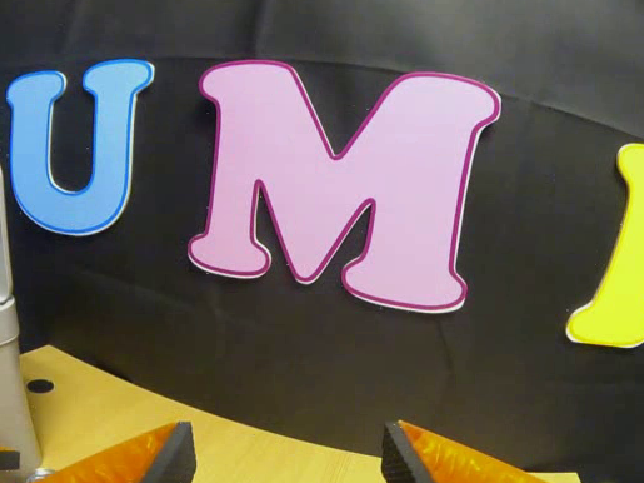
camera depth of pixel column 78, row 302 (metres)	0.60
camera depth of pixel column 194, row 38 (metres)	0.48
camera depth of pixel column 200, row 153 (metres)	0.51
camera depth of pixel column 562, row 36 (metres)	0.39
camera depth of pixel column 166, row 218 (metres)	0.54
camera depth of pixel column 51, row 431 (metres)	0.48
